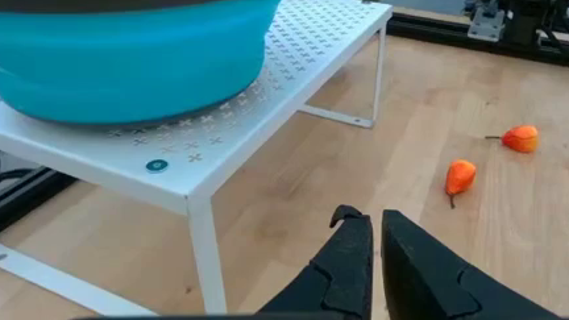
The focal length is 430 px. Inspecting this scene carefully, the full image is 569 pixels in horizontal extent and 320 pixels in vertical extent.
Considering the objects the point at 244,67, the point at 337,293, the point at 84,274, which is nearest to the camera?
the point at 337,293

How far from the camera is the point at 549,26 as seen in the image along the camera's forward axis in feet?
2.10

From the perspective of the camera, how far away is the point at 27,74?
182mm

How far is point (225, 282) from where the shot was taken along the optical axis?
0.32 metres

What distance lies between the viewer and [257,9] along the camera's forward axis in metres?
0.20

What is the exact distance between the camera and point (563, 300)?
28.6 cm

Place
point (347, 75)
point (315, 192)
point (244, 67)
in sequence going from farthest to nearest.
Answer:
1. point (347, 75)
2. point (315, 192)
3. point (244, 67)

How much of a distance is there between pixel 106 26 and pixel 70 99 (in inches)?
1.81

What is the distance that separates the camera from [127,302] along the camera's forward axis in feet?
0.99

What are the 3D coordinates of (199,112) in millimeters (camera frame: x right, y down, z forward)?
(-45, -26, 235)

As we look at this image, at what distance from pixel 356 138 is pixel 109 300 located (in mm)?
281

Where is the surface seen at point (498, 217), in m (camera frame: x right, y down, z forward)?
(0.189, 0.051, 0.357)

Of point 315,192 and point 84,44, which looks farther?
point 315,192

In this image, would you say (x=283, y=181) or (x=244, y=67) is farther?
(x=283, y=181)

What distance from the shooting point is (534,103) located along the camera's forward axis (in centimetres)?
52.6

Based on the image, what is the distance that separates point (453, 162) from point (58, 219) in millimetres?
349

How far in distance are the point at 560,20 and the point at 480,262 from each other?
0.52 metres

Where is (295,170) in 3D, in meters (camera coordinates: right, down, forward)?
(0.012, 0.010, 0.421)

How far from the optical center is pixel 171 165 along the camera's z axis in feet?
0.65

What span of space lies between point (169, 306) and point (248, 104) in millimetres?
153

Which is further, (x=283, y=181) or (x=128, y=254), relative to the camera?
(x=283, y=181)

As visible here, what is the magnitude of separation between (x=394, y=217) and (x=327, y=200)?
0.29 m

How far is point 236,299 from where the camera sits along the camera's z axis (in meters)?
0.30
